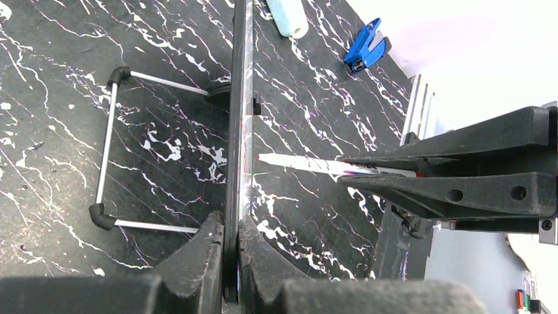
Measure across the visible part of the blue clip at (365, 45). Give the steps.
Actual span ~ 6.0 cm
Endpoints: (357, 35), (378, 59)
Span in the image = sqrt((378 - 357)**2 + (59 - 35)**2) = 32 px
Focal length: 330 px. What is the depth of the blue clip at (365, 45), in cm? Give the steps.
Depth = focal length * actual span / span in the image = 330 * 6.0 / 32 = 61.9 cm
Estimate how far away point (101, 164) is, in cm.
28.9
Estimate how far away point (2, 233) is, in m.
0.235
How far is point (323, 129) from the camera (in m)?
0.485
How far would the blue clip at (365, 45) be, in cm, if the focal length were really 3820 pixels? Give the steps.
Depth = focal length * actual span / span in the image = 3820 * 6.0 / 32 = 716.2 cm
